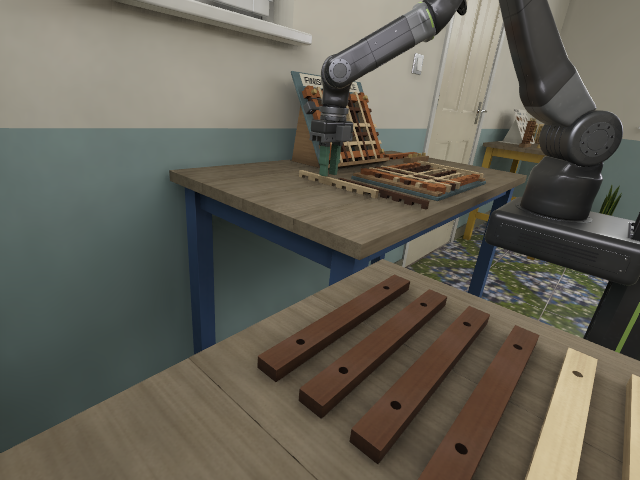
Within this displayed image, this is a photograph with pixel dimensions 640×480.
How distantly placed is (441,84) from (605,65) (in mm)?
2643

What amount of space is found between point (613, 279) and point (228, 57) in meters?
1.047

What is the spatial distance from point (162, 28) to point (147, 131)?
23.3cm

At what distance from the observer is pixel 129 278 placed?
926 mm

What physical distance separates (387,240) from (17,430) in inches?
38.45

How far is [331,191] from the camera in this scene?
839 mm

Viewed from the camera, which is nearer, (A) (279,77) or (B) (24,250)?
(B) (24,250)

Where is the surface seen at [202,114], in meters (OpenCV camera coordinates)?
(-0.314, -0.335, 0.938)

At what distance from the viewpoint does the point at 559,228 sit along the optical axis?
0.763m

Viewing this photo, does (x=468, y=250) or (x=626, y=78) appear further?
(x=626, y=78)

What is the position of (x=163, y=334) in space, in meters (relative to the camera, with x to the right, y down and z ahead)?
(-0.473, 0.286, 1.061)

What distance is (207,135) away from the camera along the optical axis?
0.968m

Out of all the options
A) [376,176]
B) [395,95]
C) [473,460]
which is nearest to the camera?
[473,460]

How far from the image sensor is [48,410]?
0.874 meters

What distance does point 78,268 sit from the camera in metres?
0.825

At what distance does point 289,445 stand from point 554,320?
7.051 feet

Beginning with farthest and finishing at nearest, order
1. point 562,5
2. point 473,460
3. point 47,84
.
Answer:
point 562,5 > point 47,84 > point 473,460

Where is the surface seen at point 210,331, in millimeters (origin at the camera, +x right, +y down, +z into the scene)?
(-335, 280, 1073)

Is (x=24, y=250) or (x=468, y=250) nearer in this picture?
(x=24, y=250)

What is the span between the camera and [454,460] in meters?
0.209

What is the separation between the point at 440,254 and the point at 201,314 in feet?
6.694

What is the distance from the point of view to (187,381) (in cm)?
26.1

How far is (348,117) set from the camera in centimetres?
118.0
